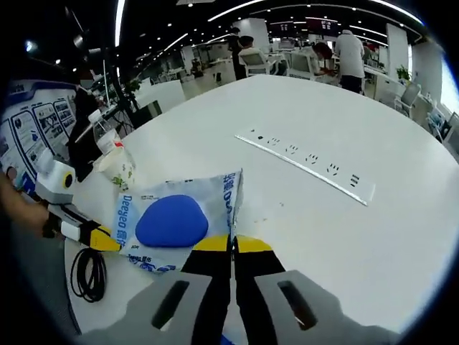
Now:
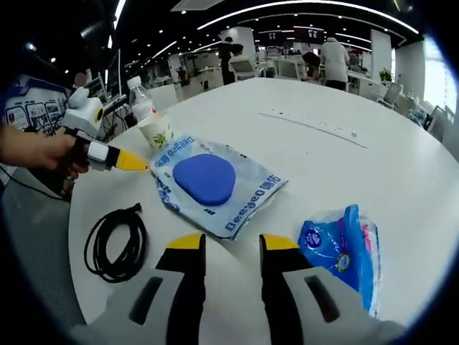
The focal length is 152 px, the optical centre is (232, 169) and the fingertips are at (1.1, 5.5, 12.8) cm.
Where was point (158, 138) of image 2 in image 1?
[116, 180]
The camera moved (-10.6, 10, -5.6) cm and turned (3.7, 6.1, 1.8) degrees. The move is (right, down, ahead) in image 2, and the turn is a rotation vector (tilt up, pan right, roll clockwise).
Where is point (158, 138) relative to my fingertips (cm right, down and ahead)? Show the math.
In image 1: (116, 180)
Lens distortion: too large to triangulate
Estimated depth ≈ 26.0 cm
Right of the camera ≈ -13.9 cm
Down from the camera ≈ -5.9 cm
From the fingertips = (right, down, depth) − fingertips = (-13.9, -5.9, 26.0) − (1.1, 5.5, 12.8) = (-15.0, -11.4, 13.2) cm
Between the fingers? no
